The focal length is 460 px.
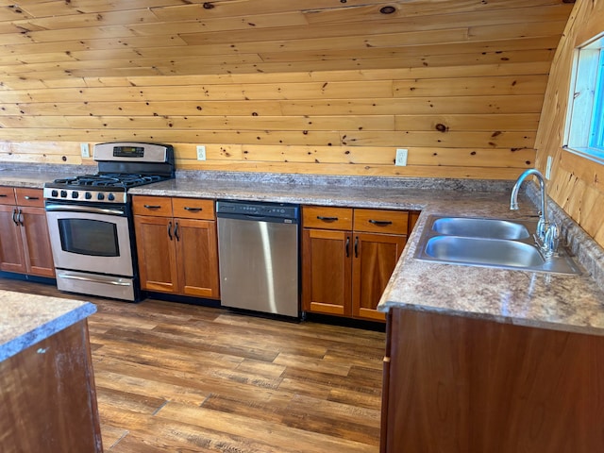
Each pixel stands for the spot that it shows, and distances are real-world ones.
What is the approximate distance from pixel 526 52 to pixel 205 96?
2150 mm

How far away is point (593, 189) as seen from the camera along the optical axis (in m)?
1.66

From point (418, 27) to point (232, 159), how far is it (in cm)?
176

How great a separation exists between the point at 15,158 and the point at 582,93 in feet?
15.3

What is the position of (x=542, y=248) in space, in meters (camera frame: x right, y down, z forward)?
(0.95, 0.09, 1.81)

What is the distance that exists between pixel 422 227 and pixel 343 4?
4.11 ft

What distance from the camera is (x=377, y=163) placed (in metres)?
3.31

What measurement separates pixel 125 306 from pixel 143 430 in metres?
1.57

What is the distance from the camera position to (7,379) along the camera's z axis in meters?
0.95

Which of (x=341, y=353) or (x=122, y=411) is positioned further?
(x=341, y=353)

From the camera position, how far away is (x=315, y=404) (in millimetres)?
2303

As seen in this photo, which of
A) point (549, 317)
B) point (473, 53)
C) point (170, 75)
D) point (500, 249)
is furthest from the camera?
point (170, 75)

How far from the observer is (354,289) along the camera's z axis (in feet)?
9.91

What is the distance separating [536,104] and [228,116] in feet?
6.89

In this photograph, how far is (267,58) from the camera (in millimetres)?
2986

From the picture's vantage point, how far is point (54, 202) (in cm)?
354

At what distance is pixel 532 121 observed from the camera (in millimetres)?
2879

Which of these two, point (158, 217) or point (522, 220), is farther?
point (158, 217)

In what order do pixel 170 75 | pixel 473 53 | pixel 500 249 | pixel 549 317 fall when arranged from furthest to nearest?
pixel 170 75, pixel 473 53, pixel 500 249, pixel 549 317

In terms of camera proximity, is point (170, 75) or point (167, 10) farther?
point (170, 75)

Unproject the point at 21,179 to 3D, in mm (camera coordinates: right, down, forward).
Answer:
(-2328, -387, 3781)

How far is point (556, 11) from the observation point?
227 cm

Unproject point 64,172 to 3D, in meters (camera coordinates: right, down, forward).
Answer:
(-2.20, -0.50, 4.22)
